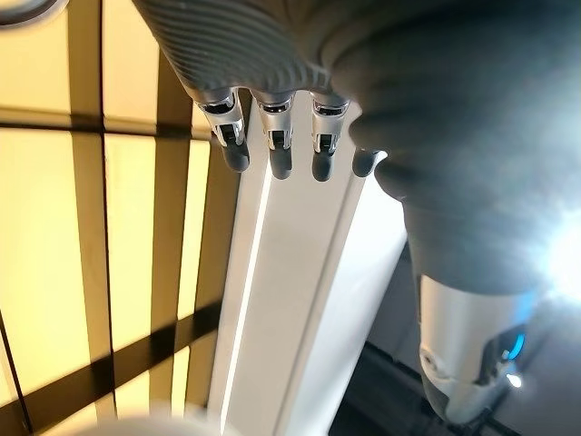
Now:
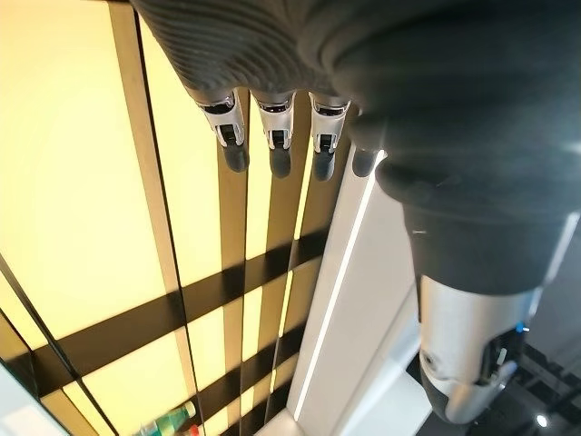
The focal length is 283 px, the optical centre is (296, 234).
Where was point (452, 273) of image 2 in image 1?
on the gripper
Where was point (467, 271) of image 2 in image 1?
on the gripper
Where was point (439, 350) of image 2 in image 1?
on the gripper
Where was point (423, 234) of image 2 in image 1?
on the gripper
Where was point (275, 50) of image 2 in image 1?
on the gripper
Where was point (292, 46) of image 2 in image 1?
on the gripper
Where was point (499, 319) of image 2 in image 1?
on the gripper
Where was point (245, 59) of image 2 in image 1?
on the gripper
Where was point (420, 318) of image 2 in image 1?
on the gripper
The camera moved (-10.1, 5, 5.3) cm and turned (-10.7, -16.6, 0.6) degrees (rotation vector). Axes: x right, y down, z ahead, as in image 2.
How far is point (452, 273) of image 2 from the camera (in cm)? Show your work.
In image 1: it moves with the camera, so can't triangulate
Depth by eye: about 6.3 cm
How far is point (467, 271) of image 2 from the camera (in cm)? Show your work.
In image 1: it moves with the camera, so can't triangulate
Depth by eye: about 6.1 cm
